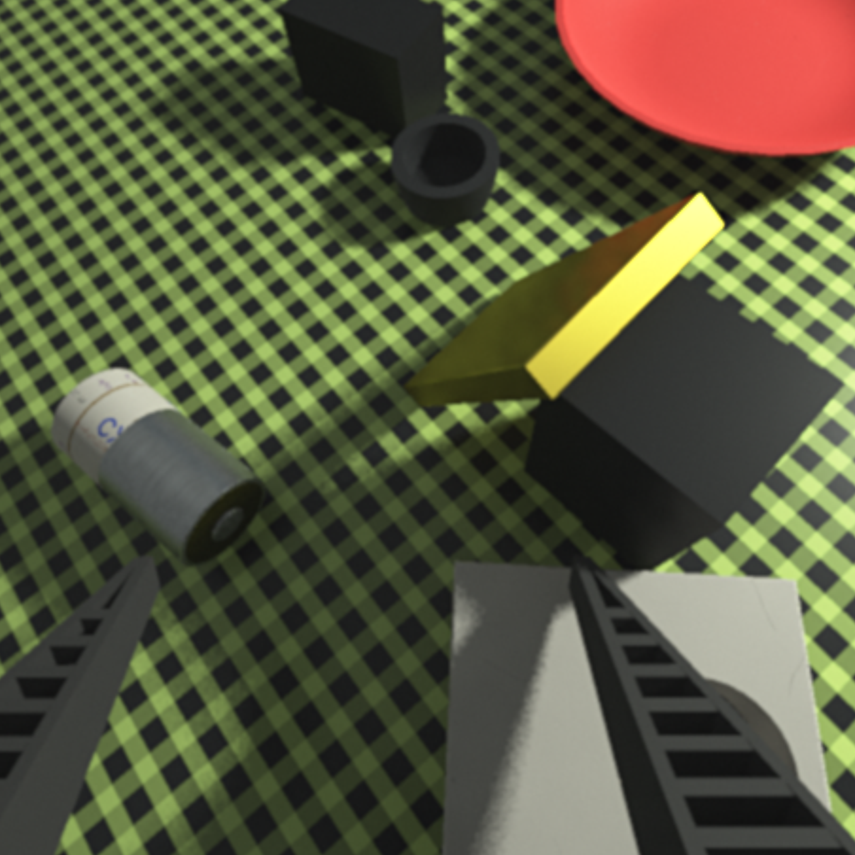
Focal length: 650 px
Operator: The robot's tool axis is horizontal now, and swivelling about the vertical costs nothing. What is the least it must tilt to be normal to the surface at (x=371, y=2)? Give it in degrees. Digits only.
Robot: 90
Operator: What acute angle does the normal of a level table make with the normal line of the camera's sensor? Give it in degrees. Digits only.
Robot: 21
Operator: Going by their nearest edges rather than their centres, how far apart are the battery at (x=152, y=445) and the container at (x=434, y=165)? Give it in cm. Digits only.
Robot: 11.1
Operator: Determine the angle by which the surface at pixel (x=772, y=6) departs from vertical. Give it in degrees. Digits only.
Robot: 90
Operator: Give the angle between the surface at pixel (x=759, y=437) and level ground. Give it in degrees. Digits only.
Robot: 0
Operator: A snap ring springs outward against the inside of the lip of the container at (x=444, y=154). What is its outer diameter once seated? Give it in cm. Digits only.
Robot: 3.0
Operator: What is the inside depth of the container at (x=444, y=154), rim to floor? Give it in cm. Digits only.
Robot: 1.5
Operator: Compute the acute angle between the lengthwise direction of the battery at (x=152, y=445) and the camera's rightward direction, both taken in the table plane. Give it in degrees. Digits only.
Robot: 38
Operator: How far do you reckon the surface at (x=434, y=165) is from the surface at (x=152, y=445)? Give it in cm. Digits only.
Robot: 15.1
